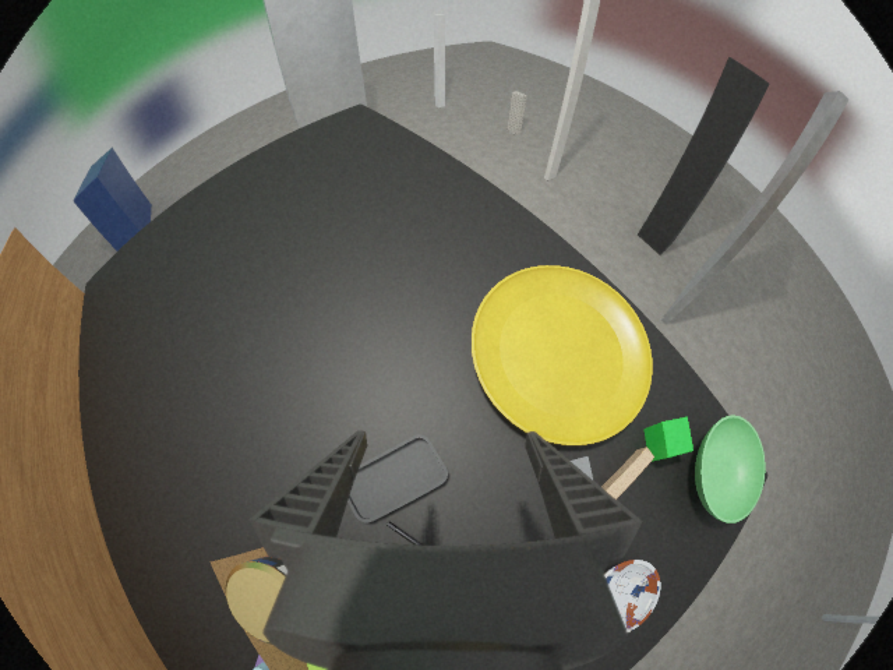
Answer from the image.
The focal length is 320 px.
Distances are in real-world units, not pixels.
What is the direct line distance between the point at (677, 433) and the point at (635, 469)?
About 6.0 centimeters

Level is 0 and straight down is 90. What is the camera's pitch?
About 64°

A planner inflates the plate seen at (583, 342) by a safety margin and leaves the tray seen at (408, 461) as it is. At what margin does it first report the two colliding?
About 7.0 centimeters

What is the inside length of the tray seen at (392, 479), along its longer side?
About 9.3 centimeters

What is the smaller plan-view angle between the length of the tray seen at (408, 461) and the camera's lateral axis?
About 31°

